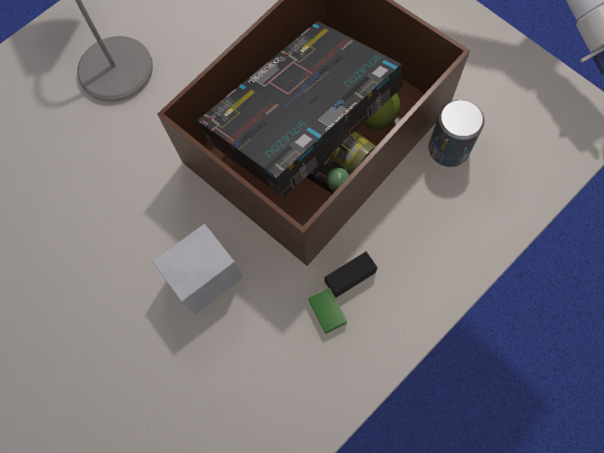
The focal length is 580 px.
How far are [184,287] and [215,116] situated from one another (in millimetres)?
277

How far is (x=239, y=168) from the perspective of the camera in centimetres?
105.0

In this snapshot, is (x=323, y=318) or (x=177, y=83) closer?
(x=323, y=318)

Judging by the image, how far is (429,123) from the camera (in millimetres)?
1026

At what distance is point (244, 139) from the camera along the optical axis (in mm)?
902

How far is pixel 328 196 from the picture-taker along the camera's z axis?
1025mm

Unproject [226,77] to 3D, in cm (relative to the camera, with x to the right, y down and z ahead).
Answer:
(-12.7, -24.9, 97.9)

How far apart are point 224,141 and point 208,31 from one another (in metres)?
0.356

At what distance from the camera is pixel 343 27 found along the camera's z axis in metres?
1.108

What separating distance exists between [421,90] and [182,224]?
50.2 centimetres

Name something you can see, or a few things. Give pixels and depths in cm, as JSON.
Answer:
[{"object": "box", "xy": [350, 274], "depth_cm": 94.1}, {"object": "block", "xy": [327, 310], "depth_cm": 93.8}, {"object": "ball", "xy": [336, 178], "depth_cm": 96.2}]

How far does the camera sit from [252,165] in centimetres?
90.0

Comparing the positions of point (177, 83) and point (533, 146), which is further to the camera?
point (177, 83)

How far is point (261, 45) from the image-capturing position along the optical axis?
3.286ft

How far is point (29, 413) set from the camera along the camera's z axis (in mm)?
923

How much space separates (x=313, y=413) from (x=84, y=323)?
40.4 cm

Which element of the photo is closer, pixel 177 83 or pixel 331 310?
pixel 331 310

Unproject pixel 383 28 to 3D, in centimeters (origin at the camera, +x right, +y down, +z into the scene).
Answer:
(14.2, -34.7, 102.2)
